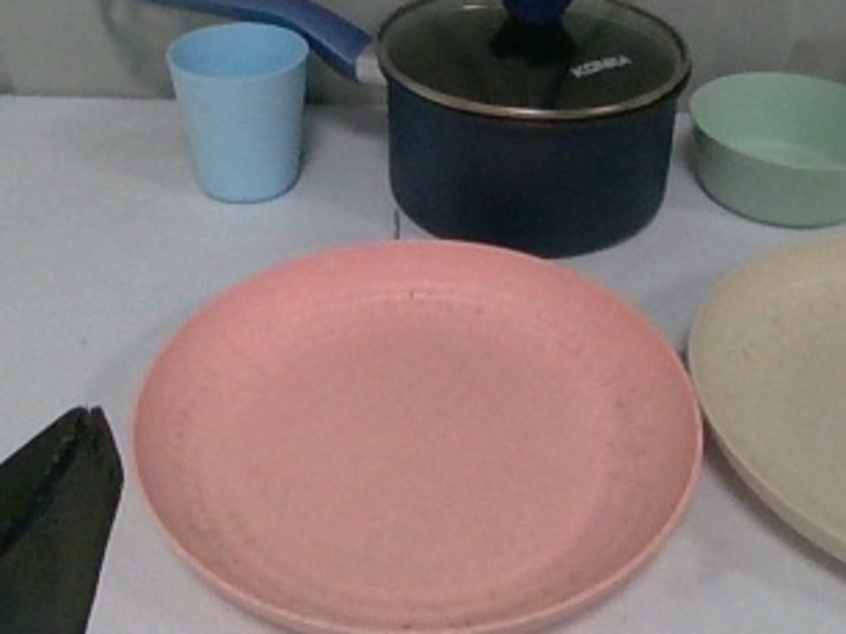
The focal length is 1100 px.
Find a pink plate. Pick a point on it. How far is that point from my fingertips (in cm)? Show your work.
Where the fingertips would meet: pixel (536, 418), depth ≈ 10.2 cm
Pink plate: pixel (414, 445), depth ≈ 46.4 cm
Forward = object depth − fingertip depth = 46.4 − 10.2 = 36.2 cm
Right of the fingertips ≈ -2.0 cm
Down from the fingertips ≈ 8.7 cm
Distance = √(forward² + right² + down²) = √(36.2² + (-2.0)² + 8.7²) = 37.3 cm
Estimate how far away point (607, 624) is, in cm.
39.0
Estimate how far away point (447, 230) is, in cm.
59.7
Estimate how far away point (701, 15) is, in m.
0.68
